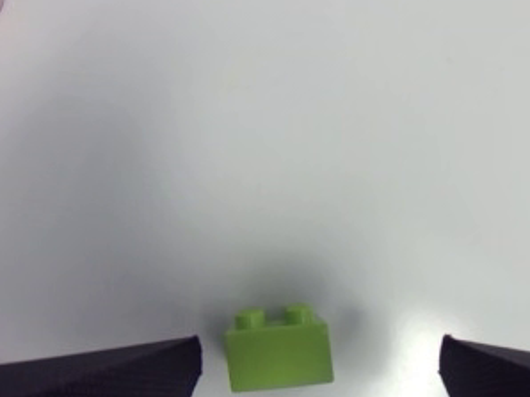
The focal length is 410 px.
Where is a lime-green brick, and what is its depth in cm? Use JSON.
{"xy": [280, 348], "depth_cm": 11.7}
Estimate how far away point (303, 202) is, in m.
0.153
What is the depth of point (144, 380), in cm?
7.4
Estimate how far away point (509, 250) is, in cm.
16.2
